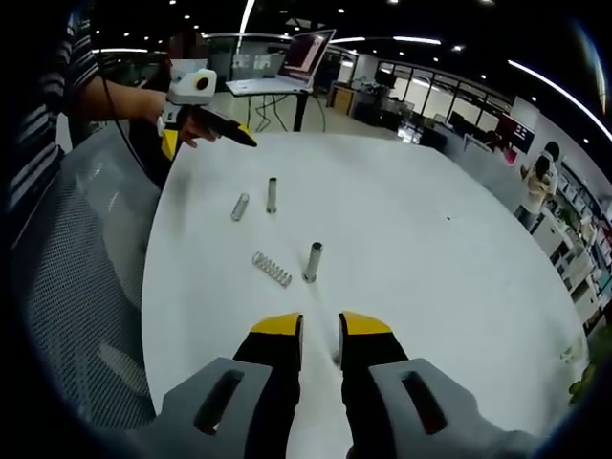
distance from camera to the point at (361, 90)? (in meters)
4.039 m
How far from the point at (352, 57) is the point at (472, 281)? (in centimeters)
641.5 cm
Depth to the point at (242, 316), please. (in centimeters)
18.7 cm
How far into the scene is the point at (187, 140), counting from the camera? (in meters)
0.285 m
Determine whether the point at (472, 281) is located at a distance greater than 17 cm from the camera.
yes
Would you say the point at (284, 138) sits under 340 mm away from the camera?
no
